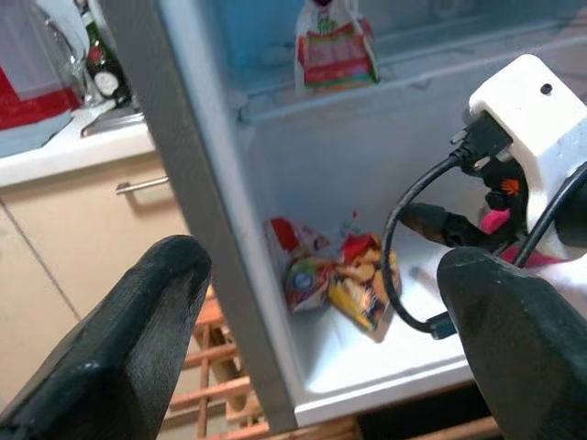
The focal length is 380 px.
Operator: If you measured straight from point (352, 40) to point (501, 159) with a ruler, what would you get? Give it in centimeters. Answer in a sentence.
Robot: It comes to 15.2 cm.
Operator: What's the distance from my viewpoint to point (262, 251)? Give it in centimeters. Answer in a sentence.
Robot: It's roughly 20.7 cm from the lens.
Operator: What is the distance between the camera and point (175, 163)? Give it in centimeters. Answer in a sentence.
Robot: Point (175, 163) sits about 16.8 cm away.
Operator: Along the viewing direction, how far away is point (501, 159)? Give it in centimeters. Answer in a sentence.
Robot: It's 19.3 cm away.
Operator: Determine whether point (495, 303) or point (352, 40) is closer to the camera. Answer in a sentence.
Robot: Point (495, 303) is closest.
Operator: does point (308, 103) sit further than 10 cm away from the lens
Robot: Yep.
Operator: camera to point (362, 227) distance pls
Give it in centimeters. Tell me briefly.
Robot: 40.6 cm or so.
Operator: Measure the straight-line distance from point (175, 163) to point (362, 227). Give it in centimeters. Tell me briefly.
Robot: Around 27.2 cm.
